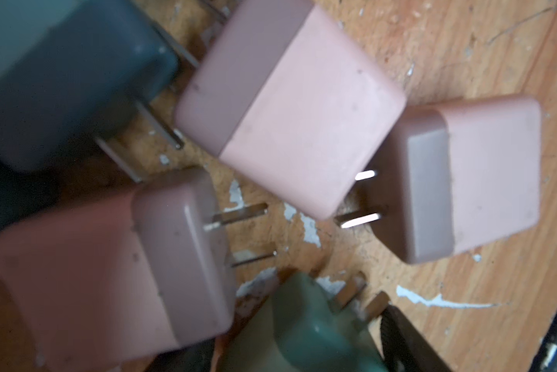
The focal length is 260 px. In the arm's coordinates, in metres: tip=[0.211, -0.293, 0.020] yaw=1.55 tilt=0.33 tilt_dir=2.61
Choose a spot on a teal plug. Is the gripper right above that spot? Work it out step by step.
Teal plug: at (322, 338)
Spot straight below the gripper: (292, 308)
Error right in the picture ≈ 0.004 m
Error up in the picture ≈ 0.010 m, ignoring height (the point only appears below the landing spot because of the viewpoint)
Picture right, in the arm's axes = (cos(yaw), sin(yaw)) = (cos(1.55), sin(1.55)) = (0.021, 1.000)
Picture up, in the arm's axes = (-sin(yaw), cos(yaw)) = (-1.000, 0.021)
Move = error right × picture right + error up × picture up = 0.004 × (0.021, 1.000) + 0.010 × (-1.000, 0.021) = (-0.010, 0.004) m
New position = tip + move = (0.211, -0.293) + (-0.010, 0.004) = (0.201, -0.289) m
Distance to move = √((-0.010)² + 0.004²) = 0.011 m
Lined up (within 0.02 m)? 0.011 < 0.02, so yes
